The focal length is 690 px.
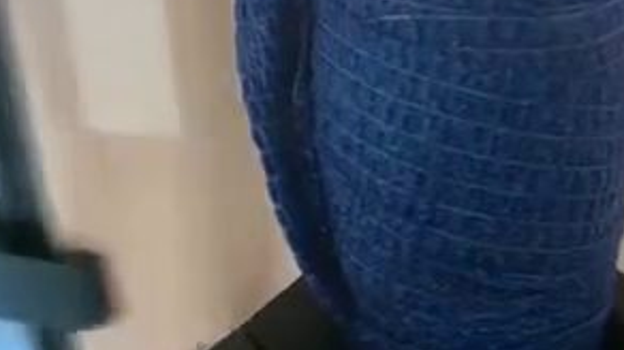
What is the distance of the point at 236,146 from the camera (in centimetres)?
18.9

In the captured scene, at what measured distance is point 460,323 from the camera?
0.242ft

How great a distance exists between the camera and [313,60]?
0.075 metres

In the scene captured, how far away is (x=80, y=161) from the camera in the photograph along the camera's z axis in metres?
0.215

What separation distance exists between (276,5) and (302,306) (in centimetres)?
3.4

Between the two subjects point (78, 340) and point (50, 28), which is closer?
point (50, 28)

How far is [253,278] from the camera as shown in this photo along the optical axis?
0.205 meters

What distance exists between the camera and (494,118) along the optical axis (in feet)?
0.216

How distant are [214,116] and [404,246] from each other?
123 mm

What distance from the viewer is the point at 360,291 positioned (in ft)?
0.255

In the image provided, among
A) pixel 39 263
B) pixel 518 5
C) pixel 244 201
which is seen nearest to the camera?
pixel 518 5

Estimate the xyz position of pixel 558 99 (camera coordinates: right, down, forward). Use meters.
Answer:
(0.024, -0.007, 0.065)

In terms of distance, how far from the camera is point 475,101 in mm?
66

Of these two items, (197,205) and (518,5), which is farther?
(197,205)

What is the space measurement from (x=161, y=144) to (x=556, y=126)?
14.9cm

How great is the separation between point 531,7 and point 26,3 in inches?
6.72

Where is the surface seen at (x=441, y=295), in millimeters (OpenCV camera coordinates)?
(14, 13, 73)

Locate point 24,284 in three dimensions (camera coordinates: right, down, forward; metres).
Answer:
(-0.092, 0.035, 0.237)

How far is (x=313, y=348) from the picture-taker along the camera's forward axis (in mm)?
71

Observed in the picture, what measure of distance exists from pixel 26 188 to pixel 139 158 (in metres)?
0.047

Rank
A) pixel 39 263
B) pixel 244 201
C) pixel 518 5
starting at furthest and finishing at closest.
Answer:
pixel 39 263, pixel 244 201, pixel 518 5

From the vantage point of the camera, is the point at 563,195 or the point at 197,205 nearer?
the point at 563,195

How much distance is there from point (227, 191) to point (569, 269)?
0.135 meters
